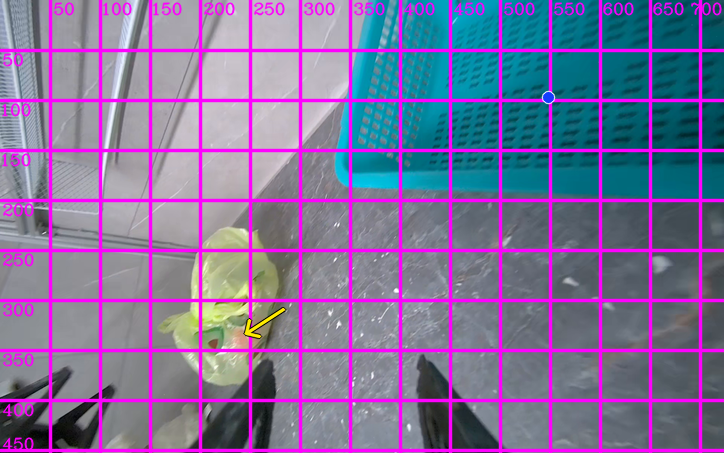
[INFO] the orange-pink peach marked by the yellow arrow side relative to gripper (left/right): Left
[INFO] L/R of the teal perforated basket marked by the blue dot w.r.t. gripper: Right
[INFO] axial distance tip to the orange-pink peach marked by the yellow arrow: 251 millimeters
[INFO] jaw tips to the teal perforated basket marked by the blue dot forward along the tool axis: 191 millimeters
